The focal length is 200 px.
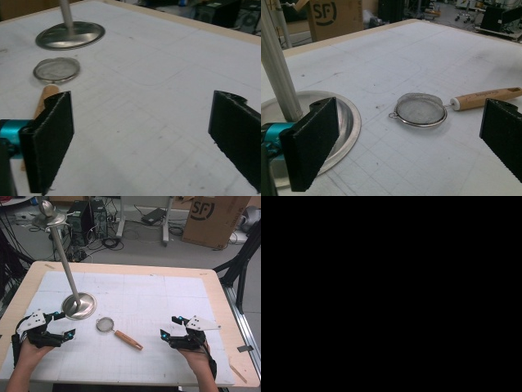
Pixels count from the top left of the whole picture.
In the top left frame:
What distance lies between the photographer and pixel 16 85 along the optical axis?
288 millimetres

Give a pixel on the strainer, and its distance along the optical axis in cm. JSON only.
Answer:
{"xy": [56, 70], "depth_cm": 31.3}

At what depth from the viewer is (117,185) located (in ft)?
0.556

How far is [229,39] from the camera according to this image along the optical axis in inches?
14.93

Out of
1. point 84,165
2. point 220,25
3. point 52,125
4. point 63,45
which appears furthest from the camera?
point 220,25

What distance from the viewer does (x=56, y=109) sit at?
0.083 metres

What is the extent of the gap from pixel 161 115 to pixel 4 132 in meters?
0.179

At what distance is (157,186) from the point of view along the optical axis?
6.63 inches

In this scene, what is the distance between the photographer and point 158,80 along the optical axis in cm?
28.6

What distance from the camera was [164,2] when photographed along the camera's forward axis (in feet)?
9.565

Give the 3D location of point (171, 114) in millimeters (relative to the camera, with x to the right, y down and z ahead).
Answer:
(47, 18, 232)

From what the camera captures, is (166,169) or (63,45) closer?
(166,169)

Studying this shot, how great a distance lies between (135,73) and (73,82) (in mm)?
92

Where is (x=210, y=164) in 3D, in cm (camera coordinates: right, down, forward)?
(7.1, 6.0, 18.2)

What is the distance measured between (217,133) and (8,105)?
9.97 inches

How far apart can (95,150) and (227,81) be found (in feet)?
0.646

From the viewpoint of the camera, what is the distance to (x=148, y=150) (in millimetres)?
196

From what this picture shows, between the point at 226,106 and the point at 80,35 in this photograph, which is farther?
the point at 80,35
